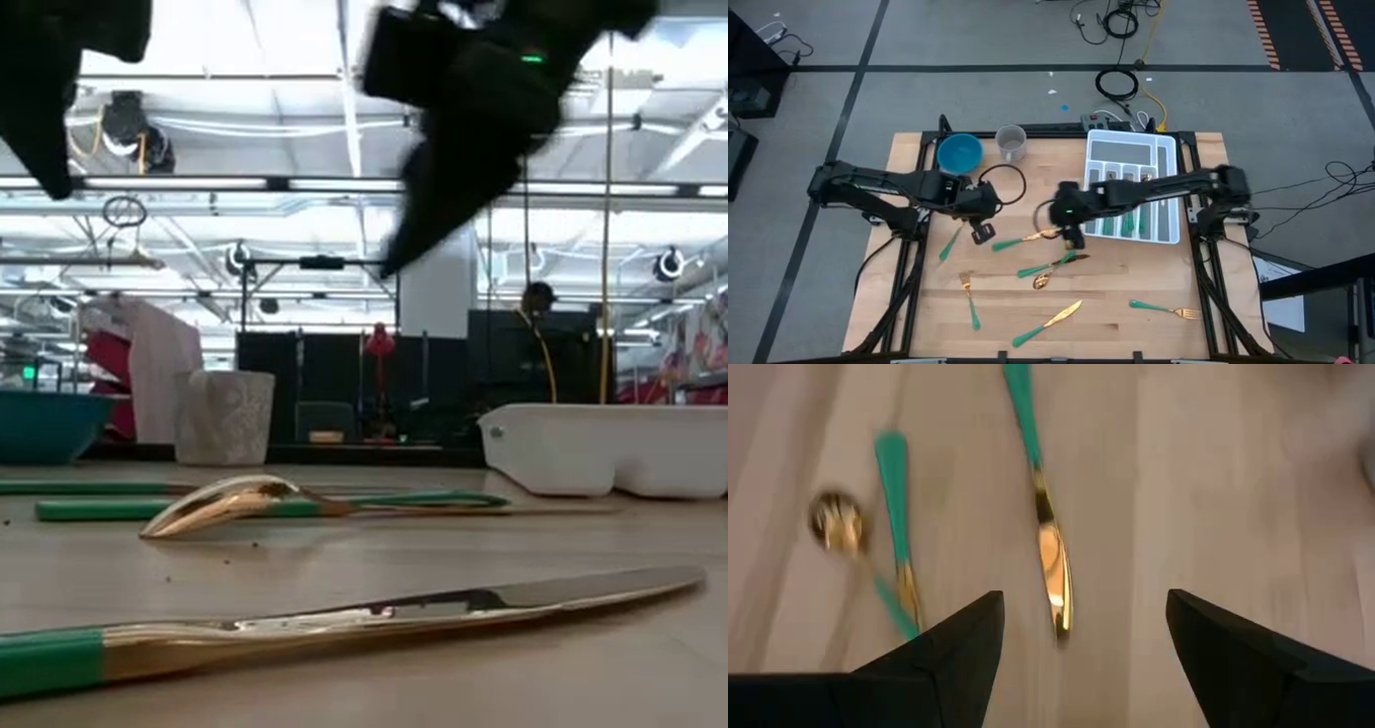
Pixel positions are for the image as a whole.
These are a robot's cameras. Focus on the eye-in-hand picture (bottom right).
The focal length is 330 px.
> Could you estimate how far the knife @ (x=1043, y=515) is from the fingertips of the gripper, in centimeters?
14
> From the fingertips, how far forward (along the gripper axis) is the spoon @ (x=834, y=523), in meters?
0.11
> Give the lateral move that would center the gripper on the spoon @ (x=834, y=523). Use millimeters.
left: 157
